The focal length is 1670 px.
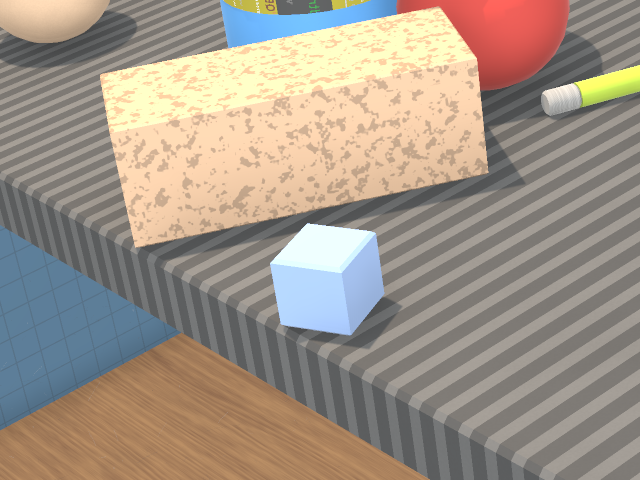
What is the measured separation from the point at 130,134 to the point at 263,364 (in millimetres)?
96

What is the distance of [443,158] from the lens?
61.8cm

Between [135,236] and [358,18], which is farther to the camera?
[358,18]

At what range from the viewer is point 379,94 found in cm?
60.2

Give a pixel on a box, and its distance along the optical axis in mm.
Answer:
(294, 125), 601 mm

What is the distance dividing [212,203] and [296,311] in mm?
81

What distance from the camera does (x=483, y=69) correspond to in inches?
26.02

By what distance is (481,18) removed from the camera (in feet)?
2.130

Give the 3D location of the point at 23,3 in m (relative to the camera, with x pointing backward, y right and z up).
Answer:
(-0.767, -0.137, 0.109)

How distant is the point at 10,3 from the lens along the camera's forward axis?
76.9 cm

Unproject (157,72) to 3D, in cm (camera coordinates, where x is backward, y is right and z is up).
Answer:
(-63.0, -6.1, 6.3)

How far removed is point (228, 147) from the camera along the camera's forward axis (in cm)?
60.0

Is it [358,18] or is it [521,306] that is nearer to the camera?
[521,306]

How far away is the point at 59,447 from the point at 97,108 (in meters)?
1.042

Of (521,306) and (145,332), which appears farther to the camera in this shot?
(145,332)

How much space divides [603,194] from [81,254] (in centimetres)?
20.4

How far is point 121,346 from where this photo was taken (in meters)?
1.834

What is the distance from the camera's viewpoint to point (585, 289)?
546 mm
